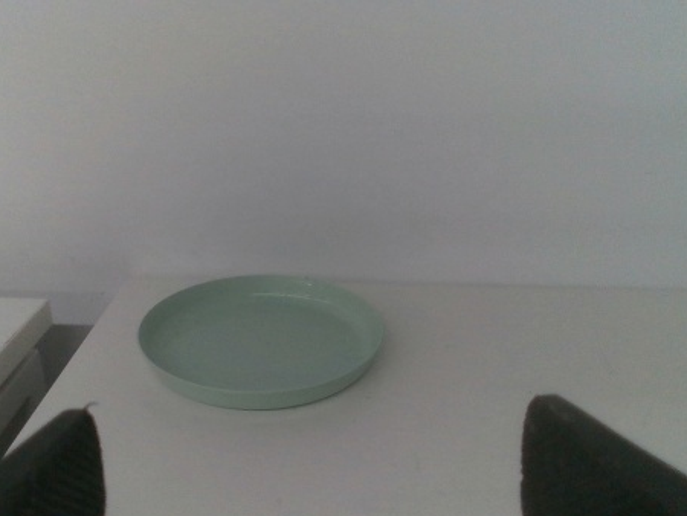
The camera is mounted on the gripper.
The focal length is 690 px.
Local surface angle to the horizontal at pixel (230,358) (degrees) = 1
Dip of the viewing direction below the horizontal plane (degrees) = 23
